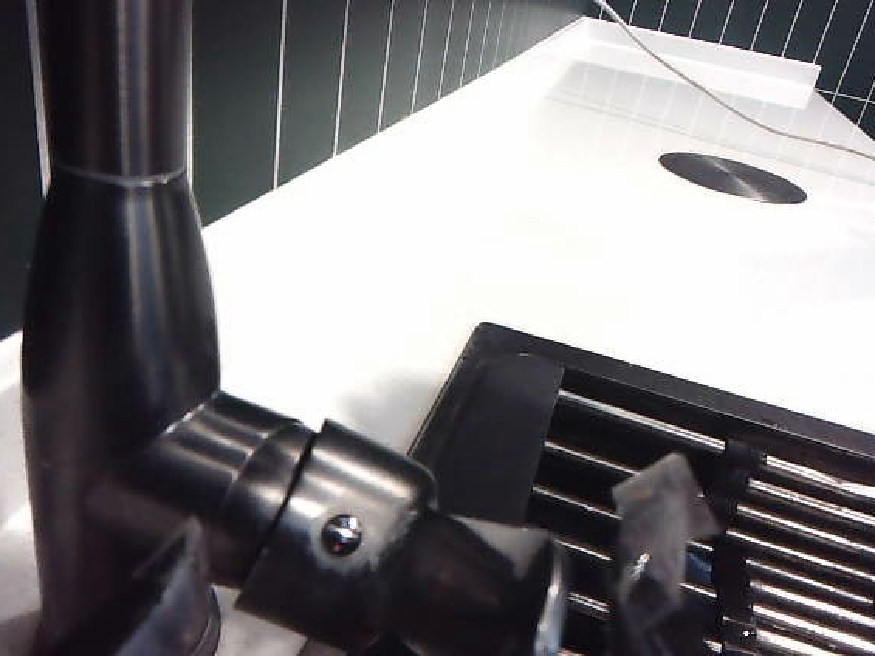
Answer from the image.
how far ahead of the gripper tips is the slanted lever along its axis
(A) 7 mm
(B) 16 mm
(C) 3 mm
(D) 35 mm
D

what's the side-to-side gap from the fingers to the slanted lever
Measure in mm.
left 15 mm

